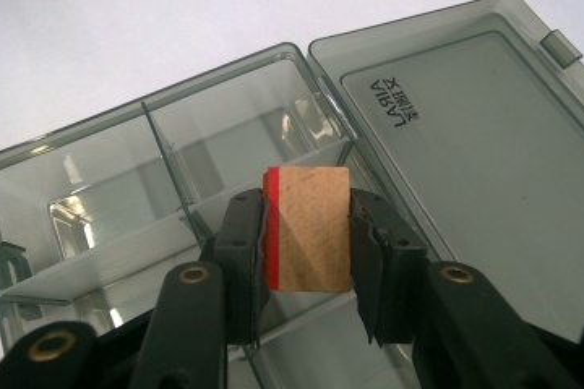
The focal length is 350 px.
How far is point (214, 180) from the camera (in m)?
0.166
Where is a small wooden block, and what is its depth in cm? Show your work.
Location: (313, 227)
Edge pixels: (307, 167), (307, 290)
Apparent size = 290 - 167 = 123 px
Physical size: about 3.2 cm
Distance from the camera = focal length * physical size / apparent size = 350 * 3.2 / 123 = 9.1 cm
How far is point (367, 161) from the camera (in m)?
0.133
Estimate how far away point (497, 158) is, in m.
0.166
